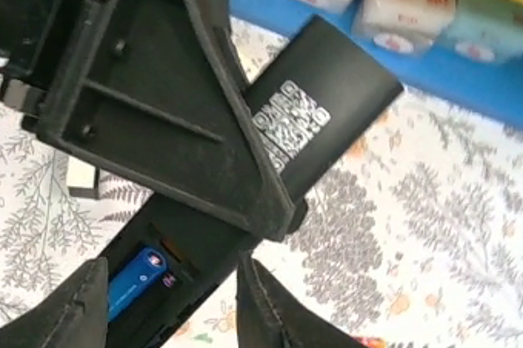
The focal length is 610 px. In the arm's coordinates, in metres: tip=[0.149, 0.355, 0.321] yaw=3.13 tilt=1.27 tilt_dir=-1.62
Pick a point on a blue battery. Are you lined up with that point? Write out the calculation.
Blue battery: pixel (148, 267)
Where the gripper would land, going straight down: (156, 321)
Offset right in the picture ≈ -0.003 m
Offset up in the picture ≈ 0.018 m
Picture right, in the arm's axes = (cos(yaw), sin(yaw)) = (cos(3.13), sin(3.13)) = (-1.000, 0.012)
Picture up, in the arm's axes = (-sin(yaw), cos(yaw)) = (-0.012, -1.000)
Move = offset right × picture right + offset up × picture up = -0.003 × (-1.000, 0.012) + 0.018 × (-0.012, -1.000) = (0.003, -0.018) m
Target = tip + move = (0.149, 0.355) + (0.003, -0.018) = (0.152, 0.337) m
Distance to move = √(0.003² + (-0.018)²) = 0.018 m
Lined up (within 0.02 m)? 0.018 < 0.02, so yes
